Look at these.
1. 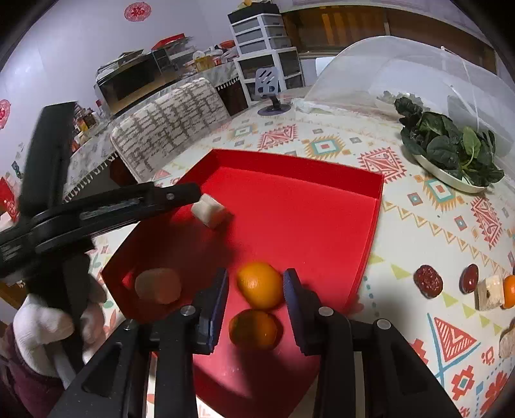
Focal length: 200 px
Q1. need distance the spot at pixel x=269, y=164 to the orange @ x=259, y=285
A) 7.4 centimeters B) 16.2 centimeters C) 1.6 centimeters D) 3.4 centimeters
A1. B

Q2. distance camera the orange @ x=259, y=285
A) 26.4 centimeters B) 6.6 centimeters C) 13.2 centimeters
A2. C

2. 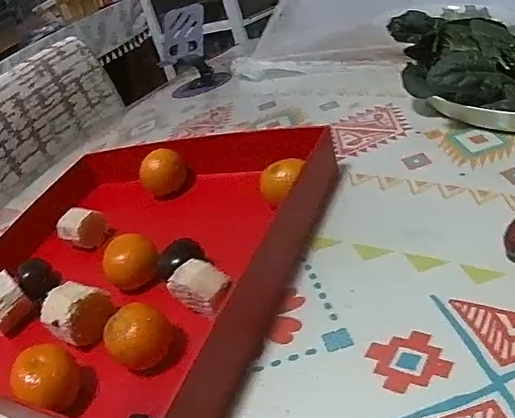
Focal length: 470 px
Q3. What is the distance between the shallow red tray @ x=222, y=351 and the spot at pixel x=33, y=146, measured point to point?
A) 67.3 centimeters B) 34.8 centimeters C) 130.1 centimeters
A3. A

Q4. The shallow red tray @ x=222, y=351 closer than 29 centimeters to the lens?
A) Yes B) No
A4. A

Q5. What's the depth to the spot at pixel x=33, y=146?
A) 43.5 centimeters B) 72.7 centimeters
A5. B

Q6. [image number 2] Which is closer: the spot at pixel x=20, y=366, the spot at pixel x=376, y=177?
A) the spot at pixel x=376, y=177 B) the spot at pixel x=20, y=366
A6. B

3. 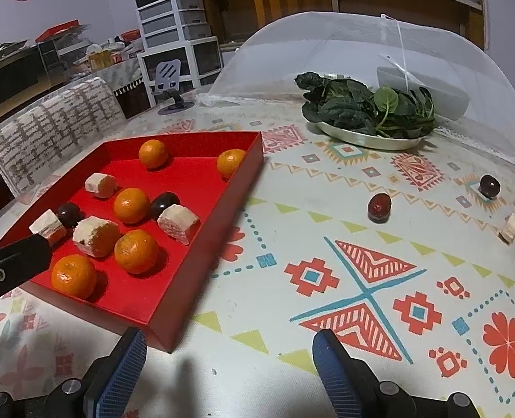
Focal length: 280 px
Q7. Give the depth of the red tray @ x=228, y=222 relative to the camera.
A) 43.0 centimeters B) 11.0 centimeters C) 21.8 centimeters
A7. C

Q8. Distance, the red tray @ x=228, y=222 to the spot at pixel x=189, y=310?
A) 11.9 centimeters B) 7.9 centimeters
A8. B

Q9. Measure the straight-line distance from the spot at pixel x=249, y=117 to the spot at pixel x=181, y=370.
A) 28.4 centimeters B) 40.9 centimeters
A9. B

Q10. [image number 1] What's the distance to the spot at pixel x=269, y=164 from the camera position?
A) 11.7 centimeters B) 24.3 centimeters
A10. B

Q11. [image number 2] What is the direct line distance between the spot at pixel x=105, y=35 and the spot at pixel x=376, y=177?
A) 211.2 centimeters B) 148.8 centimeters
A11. B

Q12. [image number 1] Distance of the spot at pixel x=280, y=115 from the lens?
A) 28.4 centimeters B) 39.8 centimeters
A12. B

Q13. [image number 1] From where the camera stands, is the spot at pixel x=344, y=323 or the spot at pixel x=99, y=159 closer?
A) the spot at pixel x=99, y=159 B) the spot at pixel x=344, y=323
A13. B

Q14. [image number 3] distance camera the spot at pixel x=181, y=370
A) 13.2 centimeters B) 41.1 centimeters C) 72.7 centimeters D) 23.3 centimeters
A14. A

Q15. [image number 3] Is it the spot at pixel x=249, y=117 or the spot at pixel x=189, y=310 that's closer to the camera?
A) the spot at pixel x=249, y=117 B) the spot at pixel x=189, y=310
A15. B

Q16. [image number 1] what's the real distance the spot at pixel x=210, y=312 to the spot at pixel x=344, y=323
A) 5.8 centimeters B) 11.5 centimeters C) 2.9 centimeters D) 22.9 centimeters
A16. A

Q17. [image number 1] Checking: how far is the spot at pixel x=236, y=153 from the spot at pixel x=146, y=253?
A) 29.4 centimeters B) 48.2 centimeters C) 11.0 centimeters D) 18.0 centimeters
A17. D

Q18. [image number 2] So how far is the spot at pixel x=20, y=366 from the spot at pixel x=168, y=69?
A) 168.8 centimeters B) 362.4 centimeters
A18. A

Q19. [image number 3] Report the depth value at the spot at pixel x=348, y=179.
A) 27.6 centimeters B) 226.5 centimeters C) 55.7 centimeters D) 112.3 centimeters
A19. A

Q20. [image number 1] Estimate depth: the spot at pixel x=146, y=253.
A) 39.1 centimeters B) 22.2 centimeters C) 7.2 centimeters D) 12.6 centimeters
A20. B

